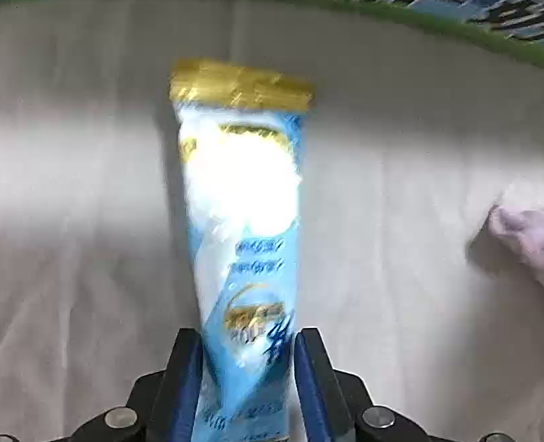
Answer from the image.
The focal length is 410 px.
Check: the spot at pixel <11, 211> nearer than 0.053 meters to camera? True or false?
false
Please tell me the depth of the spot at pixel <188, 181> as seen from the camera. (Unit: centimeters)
11.8 centimeters
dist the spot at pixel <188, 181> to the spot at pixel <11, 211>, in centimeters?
6.4 centimeters
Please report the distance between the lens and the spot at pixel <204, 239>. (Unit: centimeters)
11.6 centimeters
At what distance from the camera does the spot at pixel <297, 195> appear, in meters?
0.127 meters
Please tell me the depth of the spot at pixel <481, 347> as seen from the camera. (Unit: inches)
6.0 inches
